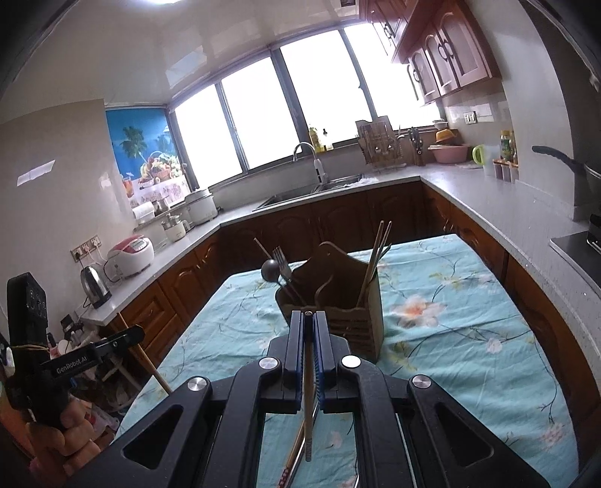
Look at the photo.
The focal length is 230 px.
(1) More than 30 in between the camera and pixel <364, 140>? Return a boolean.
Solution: true
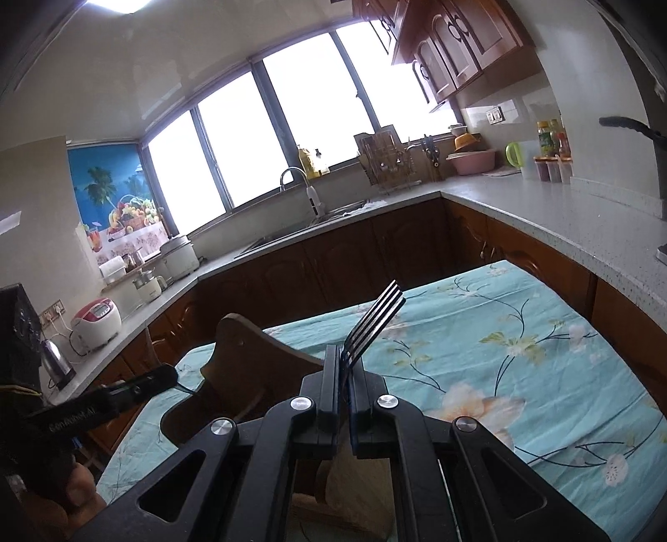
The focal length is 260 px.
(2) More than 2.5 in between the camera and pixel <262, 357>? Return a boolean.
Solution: true
